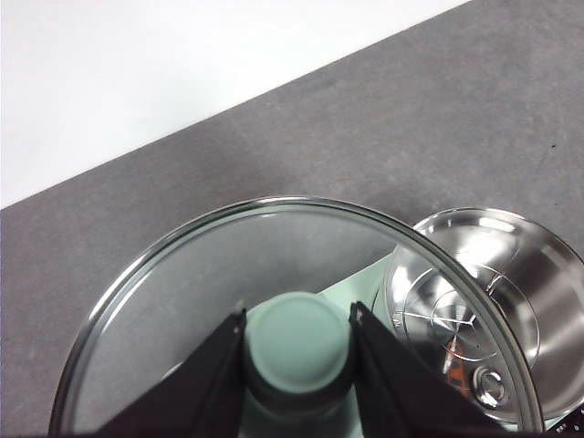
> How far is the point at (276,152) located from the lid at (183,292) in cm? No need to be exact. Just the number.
40
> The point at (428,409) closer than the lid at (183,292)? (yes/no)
yes
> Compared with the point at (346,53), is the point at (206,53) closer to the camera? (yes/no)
yes
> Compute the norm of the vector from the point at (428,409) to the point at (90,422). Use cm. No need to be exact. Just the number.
12
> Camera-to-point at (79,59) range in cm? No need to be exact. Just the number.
43
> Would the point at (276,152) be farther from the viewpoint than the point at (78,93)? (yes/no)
yes
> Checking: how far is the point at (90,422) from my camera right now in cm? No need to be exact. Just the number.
14
